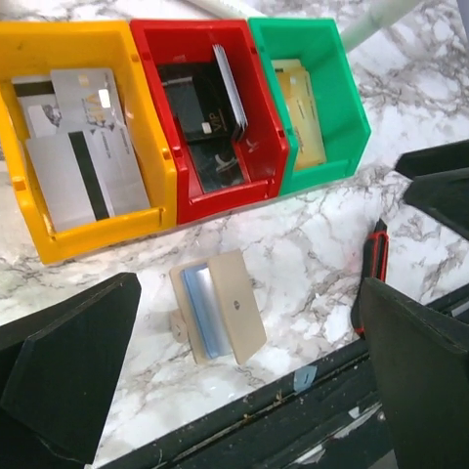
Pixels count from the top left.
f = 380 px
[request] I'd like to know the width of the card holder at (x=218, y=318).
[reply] 3.6 inches
